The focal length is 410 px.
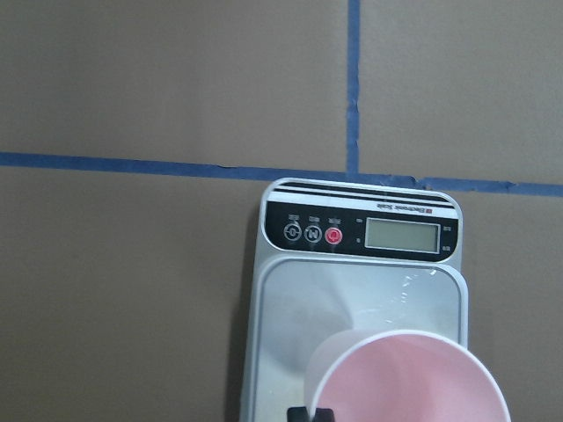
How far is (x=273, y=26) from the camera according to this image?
321 millimetres

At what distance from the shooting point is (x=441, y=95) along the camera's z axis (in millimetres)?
330

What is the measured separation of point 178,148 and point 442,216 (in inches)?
7.93

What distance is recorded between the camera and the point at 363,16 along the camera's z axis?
32.9 cm

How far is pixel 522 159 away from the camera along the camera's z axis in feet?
1.093

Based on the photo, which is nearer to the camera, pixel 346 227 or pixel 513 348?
pixel 346 227

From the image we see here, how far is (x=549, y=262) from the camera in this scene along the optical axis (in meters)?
0.329

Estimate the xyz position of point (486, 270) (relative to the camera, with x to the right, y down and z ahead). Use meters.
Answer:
(0.162, 0.045, 0.323)

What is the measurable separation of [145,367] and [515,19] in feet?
1.327

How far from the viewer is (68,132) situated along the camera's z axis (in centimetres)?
29.9

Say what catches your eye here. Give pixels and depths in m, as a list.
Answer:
- scale (352, 298): 0.274 m
- pink cup (414, 387): 0.238 m

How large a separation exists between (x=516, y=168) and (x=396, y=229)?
0.124m

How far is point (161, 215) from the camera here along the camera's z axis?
0.300m

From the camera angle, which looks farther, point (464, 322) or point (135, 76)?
point (135, 76)

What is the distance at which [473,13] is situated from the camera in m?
0.339

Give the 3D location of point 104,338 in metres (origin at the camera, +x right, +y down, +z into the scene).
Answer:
(-0.126, 0.089, 0.290)

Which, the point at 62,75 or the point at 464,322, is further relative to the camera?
the point at 62,75

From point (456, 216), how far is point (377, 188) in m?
0.063
